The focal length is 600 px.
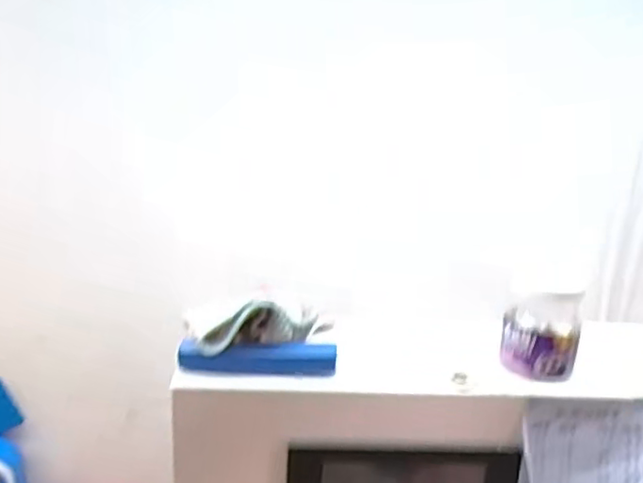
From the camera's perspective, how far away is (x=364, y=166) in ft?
2.693

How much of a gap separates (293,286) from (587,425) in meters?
0.472

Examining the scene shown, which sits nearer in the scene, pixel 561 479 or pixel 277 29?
pixel 561 479

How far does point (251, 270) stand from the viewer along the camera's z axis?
2.505 feet

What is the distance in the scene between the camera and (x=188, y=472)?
350mm

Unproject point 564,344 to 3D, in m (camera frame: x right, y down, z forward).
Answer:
(0.140, 0.060, 0.346)

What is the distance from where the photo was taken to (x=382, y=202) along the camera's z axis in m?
0.817

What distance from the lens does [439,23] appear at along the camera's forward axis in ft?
2.660

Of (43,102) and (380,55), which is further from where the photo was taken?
(380,55)

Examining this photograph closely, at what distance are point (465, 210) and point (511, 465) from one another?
475 mm

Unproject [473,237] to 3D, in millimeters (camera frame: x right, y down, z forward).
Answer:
(202, -6, 792)

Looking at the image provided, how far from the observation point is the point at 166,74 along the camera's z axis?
2.405ft

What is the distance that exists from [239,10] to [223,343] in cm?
53.6

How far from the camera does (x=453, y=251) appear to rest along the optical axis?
31.53 inches

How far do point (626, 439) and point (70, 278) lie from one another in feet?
1.786

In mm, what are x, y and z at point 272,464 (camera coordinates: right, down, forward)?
(-29, 131, 352)

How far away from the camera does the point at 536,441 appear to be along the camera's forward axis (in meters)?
0.351

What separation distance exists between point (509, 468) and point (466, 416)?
0.156ft

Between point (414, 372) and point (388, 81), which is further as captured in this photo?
point (388, 81)

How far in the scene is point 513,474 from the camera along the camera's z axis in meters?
0.357

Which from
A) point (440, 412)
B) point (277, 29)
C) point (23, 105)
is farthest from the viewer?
point (277, 29)

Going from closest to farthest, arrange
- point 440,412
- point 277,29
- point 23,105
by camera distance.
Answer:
1. point 440,412
2. point 23,105
3. point 277,29

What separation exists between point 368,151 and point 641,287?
1.222 feet
